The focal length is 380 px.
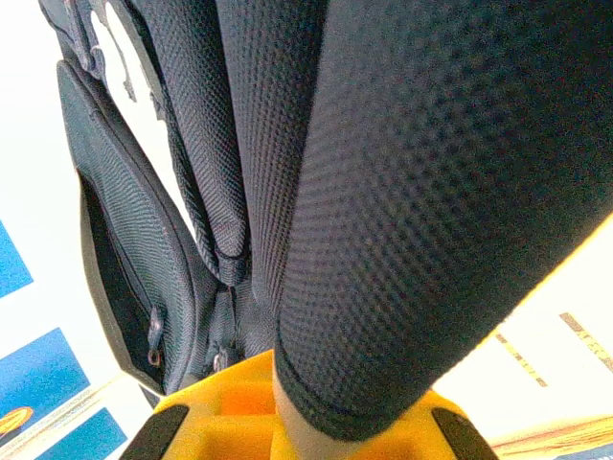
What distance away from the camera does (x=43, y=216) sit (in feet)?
1.721

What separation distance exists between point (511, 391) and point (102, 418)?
35.04 inches

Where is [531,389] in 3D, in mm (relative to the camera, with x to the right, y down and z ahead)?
(124, 87, 204)

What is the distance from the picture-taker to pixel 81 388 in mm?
809

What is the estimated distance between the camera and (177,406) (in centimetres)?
6.3

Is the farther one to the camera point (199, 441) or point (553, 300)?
point (553, 300)

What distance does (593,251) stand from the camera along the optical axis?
0.148 meters

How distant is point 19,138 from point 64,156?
0.058 m

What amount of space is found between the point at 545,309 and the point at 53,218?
1.969ft

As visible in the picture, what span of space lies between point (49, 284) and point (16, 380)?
0.713ft

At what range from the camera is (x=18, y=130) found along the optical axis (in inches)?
17.41

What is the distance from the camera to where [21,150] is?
1.501 feet

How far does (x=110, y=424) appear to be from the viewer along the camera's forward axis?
81.6 cm

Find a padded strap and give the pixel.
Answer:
(412, 192)

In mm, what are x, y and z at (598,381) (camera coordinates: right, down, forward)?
(137, 71, 174)

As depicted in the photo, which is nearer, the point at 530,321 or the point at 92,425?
the point at 530,321

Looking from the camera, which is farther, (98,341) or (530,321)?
(98,341)

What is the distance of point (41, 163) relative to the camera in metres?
0.483
